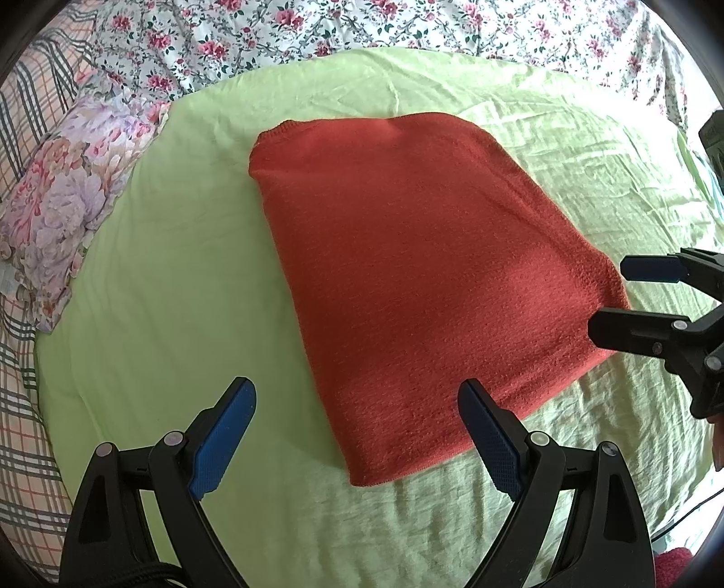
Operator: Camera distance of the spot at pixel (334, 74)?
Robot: 30.2 centimetres.
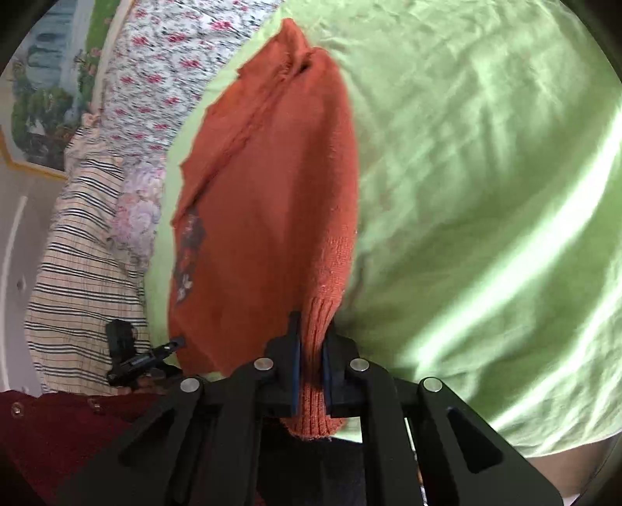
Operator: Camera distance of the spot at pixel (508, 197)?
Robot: 6.6 centimetres.
